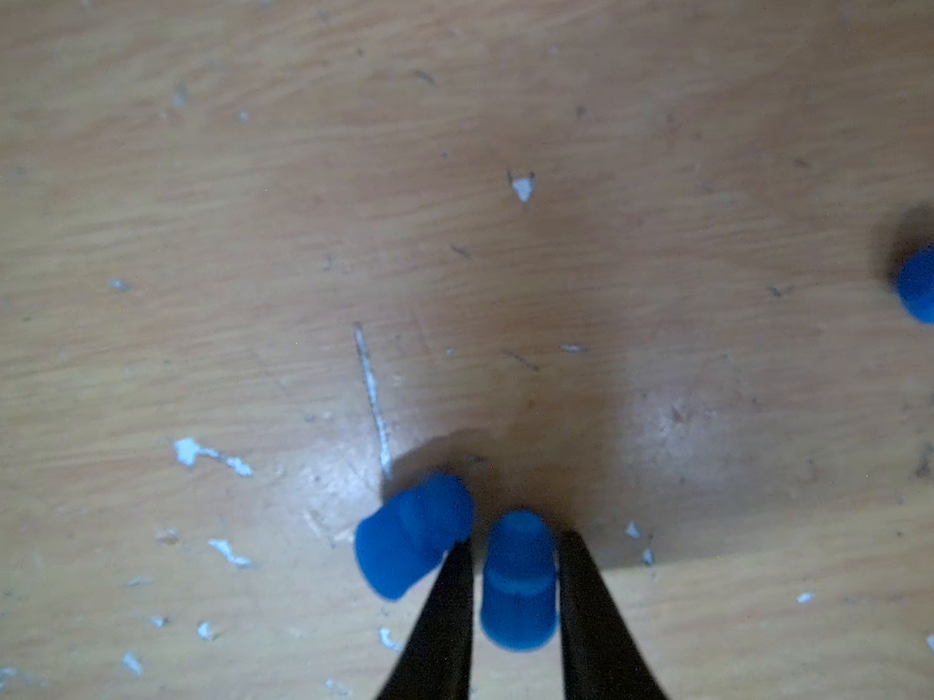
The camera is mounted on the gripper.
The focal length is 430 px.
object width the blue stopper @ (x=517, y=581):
1.4 centimeters.
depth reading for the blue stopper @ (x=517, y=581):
8.0 centimeters.
